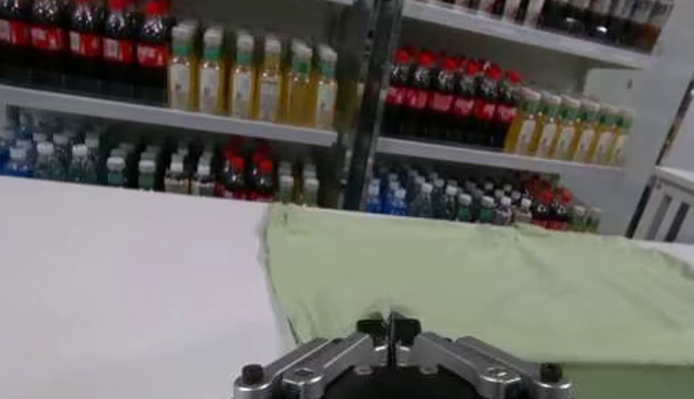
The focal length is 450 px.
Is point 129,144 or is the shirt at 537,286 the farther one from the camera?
point 129,144

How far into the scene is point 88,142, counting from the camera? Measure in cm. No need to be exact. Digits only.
119

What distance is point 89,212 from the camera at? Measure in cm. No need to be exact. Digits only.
42

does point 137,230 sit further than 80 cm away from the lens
No.

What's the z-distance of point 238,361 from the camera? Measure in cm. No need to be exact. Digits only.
28

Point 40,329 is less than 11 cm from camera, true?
No.

